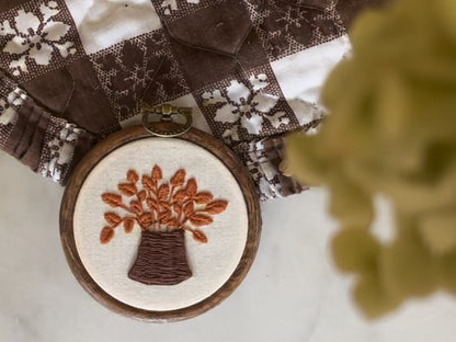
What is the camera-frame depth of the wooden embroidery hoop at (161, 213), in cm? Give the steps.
Opposite edges: (159, 105), (161, 322)
Actual size parallel to the image plane: about 13.5 cm
Size in the image = sqrt((161 - 159)^2 + (322 - 105)^2) = 217 px
Focal length: about 740 px
Depth = focal length * actual size / size in the image = 740 * 13.5 / 217 = 46.0 cm
